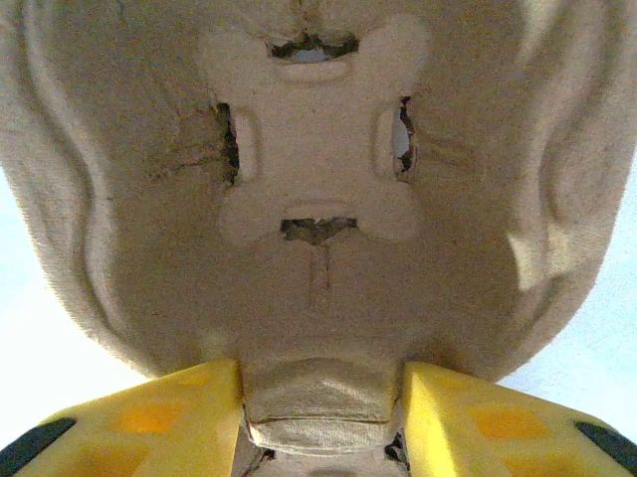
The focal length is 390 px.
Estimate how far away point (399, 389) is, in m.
0.089
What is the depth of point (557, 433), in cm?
6.0
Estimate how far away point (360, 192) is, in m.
0.107
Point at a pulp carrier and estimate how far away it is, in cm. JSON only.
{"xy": [318, 149], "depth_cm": 10.3}
